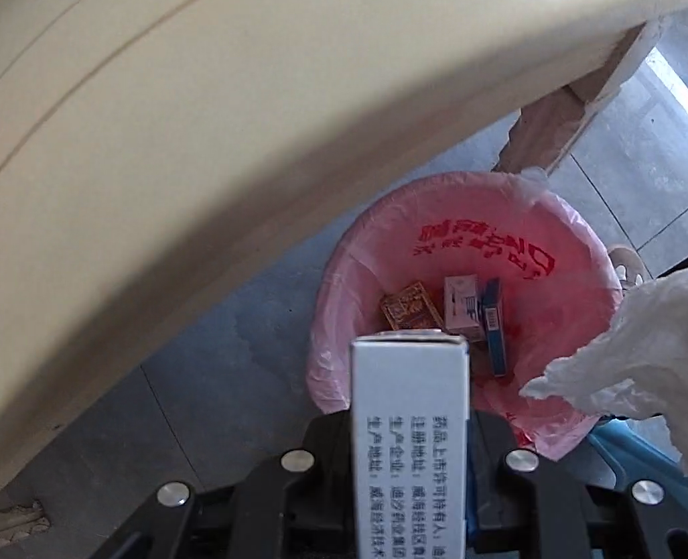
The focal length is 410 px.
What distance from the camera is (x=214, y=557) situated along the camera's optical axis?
0.214ft

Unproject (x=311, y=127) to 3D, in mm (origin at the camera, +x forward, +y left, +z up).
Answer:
(136, 12, 52)

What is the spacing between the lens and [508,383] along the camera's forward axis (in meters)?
0.448

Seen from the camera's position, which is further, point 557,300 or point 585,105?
point 557,300

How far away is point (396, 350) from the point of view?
6.5 centimetres

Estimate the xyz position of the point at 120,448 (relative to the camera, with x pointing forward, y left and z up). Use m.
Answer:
(0.603, 0.402, -0.285)

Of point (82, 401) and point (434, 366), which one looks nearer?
point (434, 366)

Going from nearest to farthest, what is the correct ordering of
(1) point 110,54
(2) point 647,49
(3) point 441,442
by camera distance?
(3) point 441,442 < (1) point 110,54 < (2) point 647,49

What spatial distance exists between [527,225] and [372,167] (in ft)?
0.750

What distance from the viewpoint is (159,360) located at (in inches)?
24.23

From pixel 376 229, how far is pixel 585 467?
1.351ft

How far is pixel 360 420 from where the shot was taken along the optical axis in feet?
0.209

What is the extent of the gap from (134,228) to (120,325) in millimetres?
41

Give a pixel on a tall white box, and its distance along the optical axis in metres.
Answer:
(410, 497), 0.061 metres

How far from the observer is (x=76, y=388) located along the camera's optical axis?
165 mm

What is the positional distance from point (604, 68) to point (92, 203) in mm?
353

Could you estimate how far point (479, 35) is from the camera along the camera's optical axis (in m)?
0.135

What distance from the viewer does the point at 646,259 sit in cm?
52.8
